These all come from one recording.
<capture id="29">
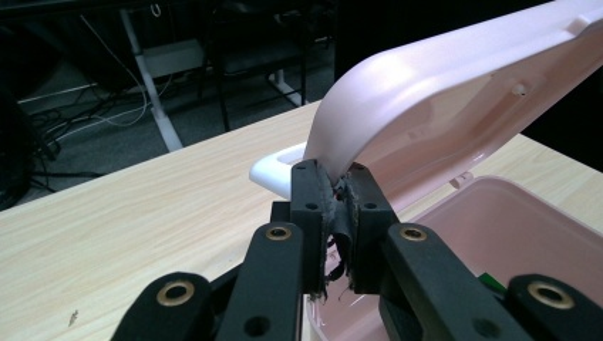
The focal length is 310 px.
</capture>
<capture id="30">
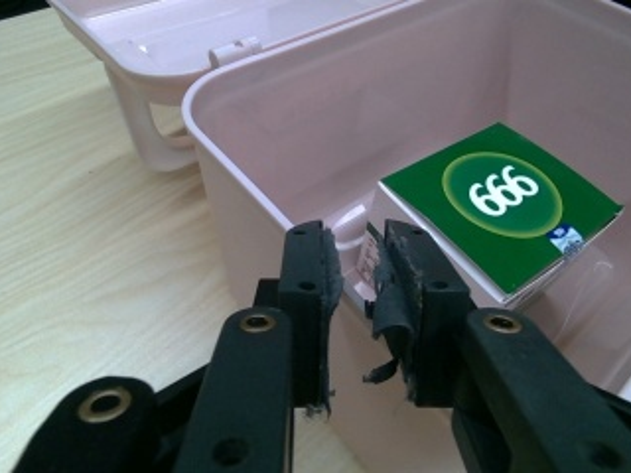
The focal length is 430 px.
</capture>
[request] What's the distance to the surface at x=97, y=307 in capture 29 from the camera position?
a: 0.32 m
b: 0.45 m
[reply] a
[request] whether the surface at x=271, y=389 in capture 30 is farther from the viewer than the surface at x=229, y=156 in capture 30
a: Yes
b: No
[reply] b
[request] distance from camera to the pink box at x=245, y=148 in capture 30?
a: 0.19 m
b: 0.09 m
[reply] a
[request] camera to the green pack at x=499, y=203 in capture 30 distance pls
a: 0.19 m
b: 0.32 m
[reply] a
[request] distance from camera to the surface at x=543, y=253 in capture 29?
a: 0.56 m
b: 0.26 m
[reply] b
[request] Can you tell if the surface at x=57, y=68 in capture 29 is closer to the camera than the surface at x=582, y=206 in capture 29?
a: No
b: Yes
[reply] a
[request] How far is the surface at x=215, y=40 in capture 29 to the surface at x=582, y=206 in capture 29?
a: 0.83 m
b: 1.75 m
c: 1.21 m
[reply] c
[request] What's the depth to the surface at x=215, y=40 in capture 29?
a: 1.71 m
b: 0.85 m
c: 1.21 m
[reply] c
